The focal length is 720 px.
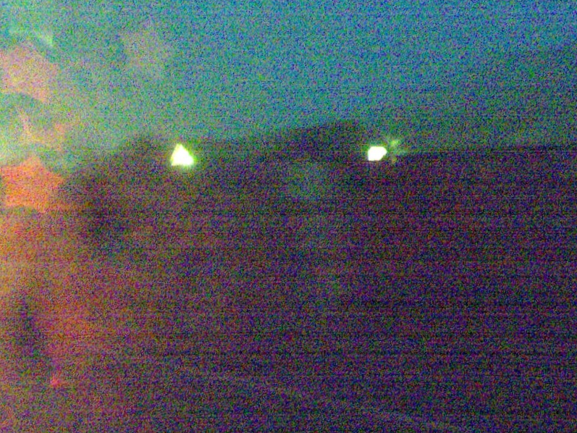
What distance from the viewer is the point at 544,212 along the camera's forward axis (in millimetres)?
6870

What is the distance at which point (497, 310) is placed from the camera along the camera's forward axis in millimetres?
6038

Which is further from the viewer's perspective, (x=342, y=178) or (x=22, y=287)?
(x=22, y=287)

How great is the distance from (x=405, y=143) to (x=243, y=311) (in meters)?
3.57

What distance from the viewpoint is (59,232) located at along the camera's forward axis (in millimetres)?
14525

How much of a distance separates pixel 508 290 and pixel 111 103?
17.1ft

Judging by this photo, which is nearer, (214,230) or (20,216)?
(214,230)

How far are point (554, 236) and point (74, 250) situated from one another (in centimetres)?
987

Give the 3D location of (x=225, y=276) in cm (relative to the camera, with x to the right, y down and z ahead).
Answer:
(-89, 84, 1061)

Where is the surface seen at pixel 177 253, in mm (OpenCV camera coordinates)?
(-1714, 565, 11534)

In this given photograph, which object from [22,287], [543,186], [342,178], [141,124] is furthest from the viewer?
[22,287]

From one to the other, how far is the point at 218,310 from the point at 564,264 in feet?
18.0

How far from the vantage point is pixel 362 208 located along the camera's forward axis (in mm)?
8593

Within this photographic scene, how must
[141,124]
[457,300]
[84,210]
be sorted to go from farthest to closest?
[84,210]
[141,124]
[457,300]

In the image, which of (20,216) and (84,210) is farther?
(20,216)

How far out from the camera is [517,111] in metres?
7.03

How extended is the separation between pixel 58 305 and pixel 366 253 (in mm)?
6111

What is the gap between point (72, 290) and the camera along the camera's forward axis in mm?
13846

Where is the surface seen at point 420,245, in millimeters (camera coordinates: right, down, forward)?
(1488, 320, 8002)

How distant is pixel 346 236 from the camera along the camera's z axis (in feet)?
29.0

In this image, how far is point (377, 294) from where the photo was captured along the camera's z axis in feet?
23.4

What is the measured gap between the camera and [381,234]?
329 inches

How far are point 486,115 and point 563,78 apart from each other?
0.92 meters
